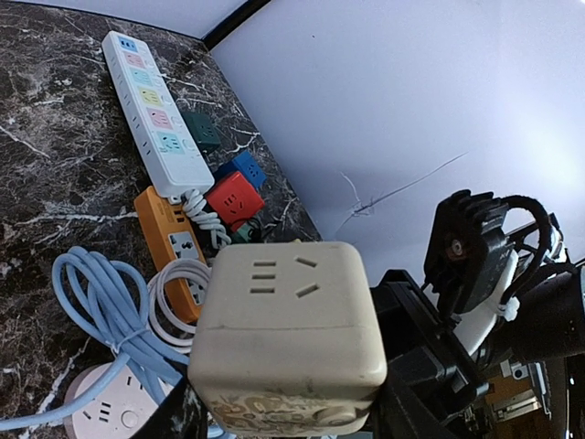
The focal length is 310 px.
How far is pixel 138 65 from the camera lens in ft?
1.260

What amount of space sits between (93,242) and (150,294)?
7.9 cm

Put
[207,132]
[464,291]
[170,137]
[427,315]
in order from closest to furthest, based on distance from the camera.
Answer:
[464,291], [427,315], [170,137], [207,132]

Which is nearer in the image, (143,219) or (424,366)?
(424,366)

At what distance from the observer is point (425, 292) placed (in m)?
0.178

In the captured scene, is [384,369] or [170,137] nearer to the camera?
[384,369]

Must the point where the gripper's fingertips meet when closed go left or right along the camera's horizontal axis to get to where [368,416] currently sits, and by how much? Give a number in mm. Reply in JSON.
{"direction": "right", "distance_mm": 24}

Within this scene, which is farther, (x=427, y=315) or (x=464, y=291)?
(x=427, y=315)

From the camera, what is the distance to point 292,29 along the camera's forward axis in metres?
0.686

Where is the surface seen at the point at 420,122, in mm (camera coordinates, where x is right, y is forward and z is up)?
(313, 656, 227)

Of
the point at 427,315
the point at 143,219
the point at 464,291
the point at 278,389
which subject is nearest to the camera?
the point at 278,389

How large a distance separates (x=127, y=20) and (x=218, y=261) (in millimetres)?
630

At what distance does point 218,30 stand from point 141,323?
0.796 m

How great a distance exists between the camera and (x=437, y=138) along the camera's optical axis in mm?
653

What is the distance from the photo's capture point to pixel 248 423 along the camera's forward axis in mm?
84

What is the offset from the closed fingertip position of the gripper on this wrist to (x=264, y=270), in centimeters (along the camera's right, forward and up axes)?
(-0.9, 1.2, 3.7)

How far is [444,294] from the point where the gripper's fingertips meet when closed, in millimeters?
85

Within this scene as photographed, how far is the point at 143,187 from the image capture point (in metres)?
0.361

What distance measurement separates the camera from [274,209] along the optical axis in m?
0.614

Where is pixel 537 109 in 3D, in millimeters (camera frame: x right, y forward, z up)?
(595, 536, 261)

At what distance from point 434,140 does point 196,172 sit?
0.555m

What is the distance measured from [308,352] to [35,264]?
26.3 centimetres

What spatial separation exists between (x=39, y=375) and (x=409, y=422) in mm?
263

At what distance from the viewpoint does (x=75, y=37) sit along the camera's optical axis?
1.117ft

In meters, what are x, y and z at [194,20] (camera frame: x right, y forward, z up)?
(-0.218, 0.631, 0.483)

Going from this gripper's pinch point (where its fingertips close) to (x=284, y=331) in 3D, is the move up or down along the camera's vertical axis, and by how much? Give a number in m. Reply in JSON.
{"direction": "up", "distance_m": 0.024}

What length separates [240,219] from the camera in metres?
0.408
